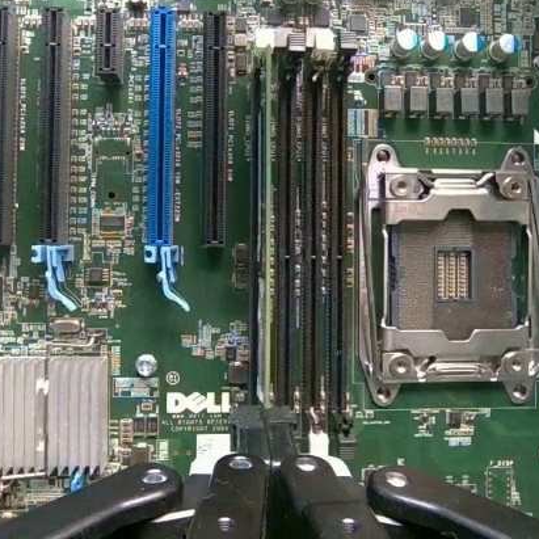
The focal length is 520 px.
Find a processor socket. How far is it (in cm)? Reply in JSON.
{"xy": [455, 270], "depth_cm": 20.7}
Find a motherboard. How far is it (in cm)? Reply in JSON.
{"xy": [119, 342], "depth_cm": 20.1}
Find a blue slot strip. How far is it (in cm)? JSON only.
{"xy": [163, 133], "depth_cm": 19.6}
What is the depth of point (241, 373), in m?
0.202
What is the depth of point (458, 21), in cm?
21.2
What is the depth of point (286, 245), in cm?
20.4
